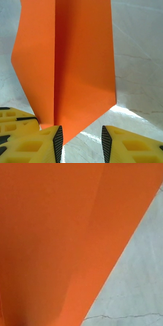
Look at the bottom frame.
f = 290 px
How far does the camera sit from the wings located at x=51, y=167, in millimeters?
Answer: 102
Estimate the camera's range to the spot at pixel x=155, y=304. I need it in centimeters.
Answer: 16.7
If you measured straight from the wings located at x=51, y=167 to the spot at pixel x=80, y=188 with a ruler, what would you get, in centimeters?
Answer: 1.5
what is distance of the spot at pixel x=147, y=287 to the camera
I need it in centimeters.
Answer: 15.8
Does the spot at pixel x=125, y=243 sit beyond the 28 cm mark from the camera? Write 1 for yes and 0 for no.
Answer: 0
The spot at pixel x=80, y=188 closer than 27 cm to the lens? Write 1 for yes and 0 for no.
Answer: 1
